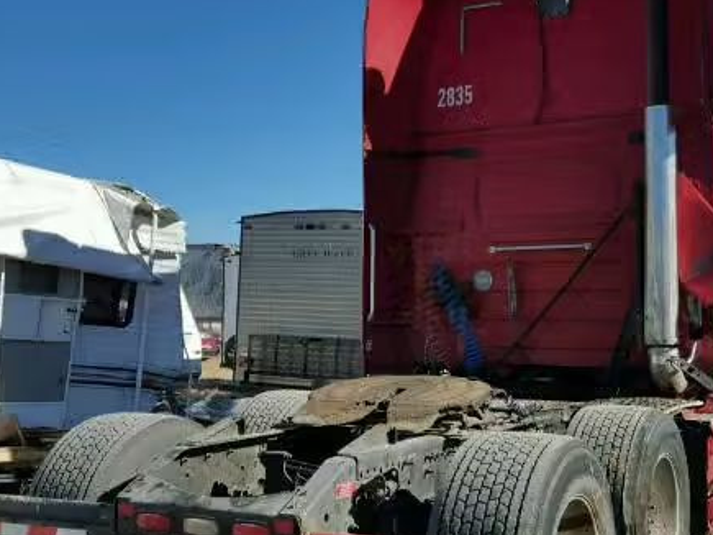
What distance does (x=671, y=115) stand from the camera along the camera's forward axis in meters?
5.92

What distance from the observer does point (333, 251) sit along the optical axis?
1444 centimetres

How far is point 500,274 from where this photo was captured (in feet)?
22.3

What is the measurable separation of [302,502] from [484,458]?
0.84m

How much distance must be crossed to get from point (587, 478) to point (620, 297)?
2.64 m

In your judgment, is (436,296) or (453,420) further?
(436,296)

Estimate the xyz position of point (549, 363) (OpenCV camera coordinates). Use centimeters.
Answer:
(141, 70, 663)

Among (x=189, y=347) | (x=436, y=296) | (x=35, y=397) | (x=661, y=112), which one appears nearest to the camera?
(x=661, y=112)

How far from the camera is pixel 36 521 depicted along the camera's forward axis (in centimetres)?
389

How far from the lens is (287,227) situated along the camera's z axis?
1487cm

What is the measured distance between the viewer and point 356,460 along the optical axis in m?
3.70

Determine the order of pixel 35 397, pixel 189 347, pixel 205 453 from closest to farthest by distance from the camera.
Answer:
1. pixel 205 453
2. pixel 35 397
3. pixel 189 347

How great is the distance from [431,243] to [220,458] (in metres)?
3.15

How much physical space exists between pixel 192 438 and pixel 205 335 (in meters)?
19.7

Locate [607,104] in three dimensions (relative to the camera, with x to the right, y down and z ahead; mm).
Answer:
(1779, -1155, 6529)

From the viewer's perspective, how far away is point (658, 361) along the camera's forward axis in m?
5.73

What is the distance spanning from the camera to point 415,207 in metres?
7.13

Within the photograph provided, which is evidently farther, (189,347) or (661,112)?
(189,347)

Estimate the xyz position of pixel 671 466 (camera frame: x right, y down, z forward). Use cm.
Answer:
(181, 114, 519)

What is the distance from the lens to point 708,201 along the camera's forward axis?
623 cm

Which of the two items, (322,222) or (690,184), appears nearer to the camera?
(690,184)

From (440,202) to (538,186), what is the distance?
0.77m

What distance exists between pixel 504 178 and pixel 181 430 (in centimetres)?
321
